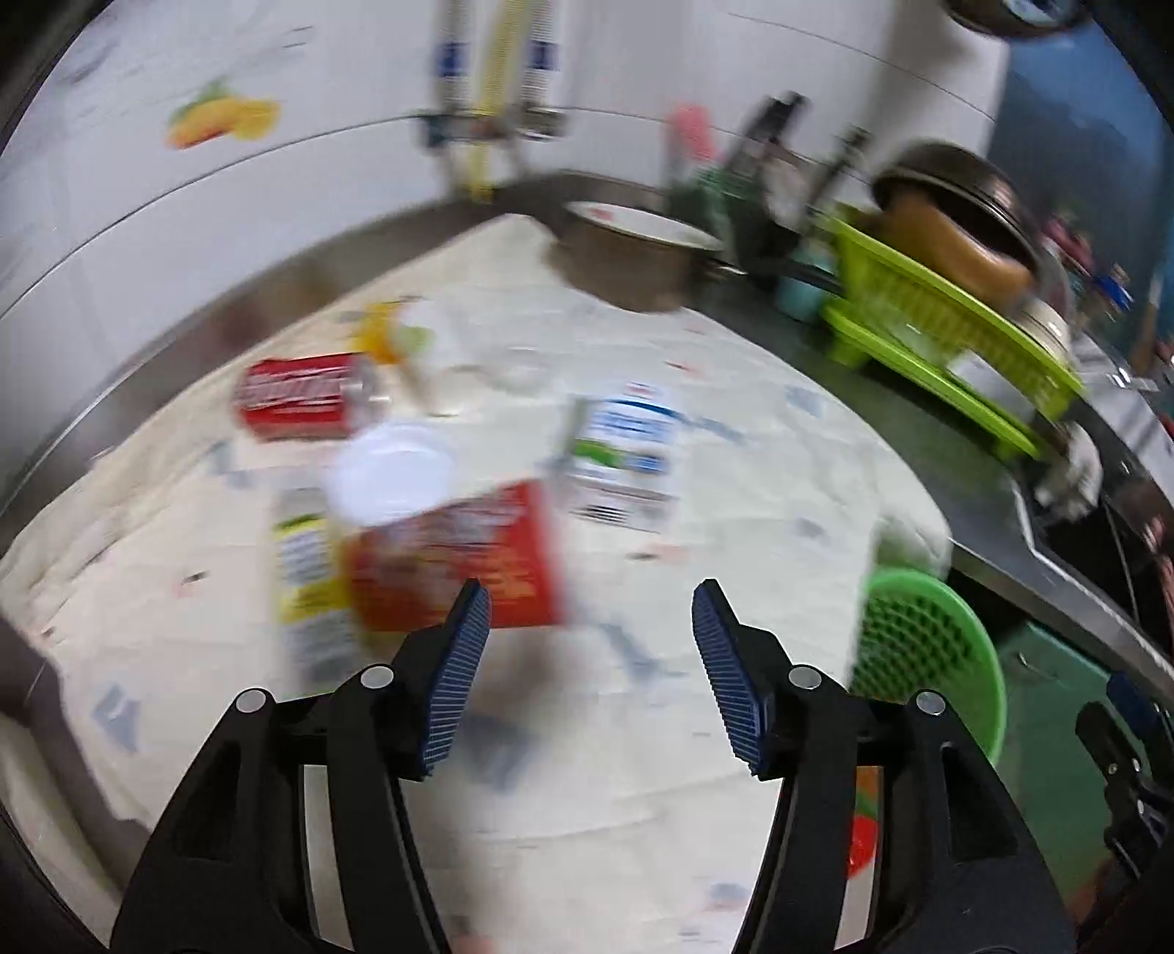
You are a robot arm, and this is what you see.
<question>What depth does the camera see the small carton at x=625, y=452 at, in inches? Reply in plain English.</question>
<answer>Relative to the camera, the small carton at x=625, y=452 sits at a depth of 11 inches.</answer>
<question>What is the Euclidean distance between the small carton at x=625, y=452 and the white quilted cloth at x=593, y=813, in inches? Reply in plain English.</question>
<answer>Taking depth into account, the small carton at x=625, y=452 and the white quilted cloth at x=593, y=813 are 8 inches apart.</answer>
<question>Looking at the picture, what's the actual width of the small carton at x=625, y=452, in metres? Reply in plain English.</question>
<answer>For the small carton at x=625, y=452, the width is 0.07 metres.</answer>
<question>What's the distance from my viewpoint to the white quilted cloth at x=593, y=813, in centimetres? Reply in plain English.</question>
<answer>Along the camera's viewing axis, the white quilted cloth at x=593, y=813 is 18 centimetres out.</answer>
